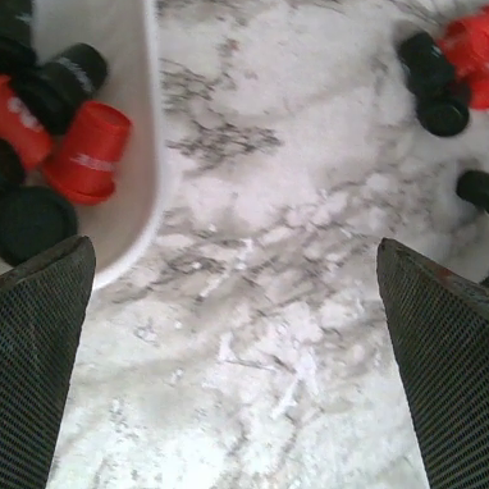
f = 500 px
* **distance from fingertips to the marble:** 16.3cm
